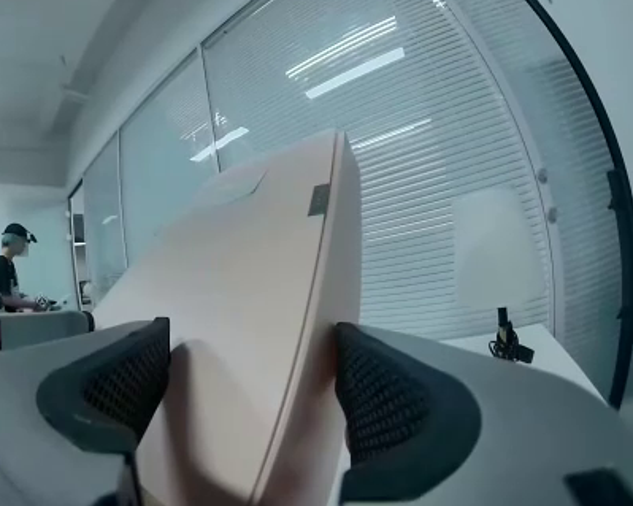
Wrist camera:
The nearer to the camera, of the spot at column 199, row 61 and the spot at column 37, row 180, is the spot at column 199, row 61.
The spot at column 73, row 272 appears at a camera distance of 2.188 m.
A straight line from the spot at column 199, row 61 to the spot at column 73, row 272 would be 3.226 m long.
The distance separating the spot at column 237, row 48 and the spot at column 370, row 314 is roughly 1.295 m.
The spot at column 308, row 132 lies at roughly 0.803 m from the camera.
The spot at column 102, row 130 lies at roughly 1.438 m from the camera.
